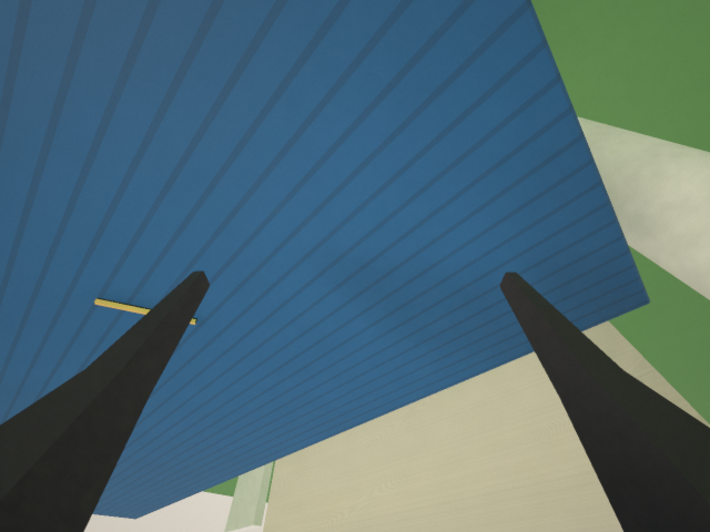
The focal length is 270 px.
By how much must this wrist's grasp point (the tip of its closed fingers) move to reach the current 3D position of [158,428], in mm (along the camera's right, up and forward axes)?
(-194, -156, 166)

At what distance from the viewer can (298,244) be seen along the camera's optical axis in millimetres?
132

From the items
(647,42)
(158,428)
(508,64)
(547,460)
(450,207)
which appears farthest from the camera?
(647,42)

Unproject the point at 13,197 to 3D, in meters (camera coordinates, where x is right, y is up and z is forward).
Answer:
(-0.146, 0.029, 0.114)

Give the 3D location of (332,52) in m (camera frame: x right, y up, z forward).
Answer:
(-0.007, 0.069, 0.086)

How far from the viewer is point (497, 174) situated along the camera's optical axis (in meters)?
0.11

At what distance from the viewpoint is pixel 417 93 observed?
3.69 inches

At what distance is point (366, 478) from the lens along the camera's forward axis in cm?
55.3

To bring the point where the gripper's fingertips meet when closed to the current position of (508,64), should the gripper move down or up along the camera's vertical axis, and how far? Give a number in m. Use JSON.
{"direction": "up", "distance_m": 0.072}

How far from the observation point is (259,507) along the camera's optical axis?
197.3cm

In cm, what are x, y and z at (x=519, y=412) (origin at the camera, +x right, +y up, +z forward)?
(26.5, -23.7, 43.0)

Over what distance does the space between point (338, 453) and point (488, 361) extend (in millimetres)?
594

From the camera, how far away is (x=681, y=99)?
2.769 ft

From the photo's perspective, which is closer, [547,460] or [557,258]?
[557,258]

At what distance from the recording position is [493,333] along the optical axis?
179mm

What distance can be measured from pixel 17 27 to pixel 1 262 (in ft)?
0.38

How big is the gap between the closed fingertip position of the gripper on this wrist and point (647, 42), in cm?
123.6

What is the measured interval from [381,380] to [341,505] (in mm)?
538

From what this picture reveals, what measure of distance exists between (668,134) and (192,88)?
1.44m

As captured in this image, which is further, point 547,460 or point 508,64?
point 547,460

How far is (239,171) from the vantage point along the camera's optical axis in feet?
0.36

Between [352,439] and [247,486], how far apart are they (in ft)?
7.33

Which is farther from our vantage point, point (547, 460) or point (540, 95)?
point (547, 460)

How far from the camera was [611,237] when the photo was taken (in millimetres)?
133

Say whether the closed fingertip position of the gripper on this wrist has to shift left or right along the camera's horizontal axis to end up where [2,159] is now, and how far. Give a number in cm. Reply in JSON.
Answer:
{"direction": "left", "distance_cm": 13.8}

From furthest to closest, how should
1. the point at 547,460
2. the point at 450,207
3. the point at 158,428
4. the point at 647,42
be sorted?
1. the point at 647,42
2. the point at 547,460
3. the point at 158,428
4. the point at 450,207

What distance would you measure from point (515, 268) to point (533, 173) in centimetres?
5.3
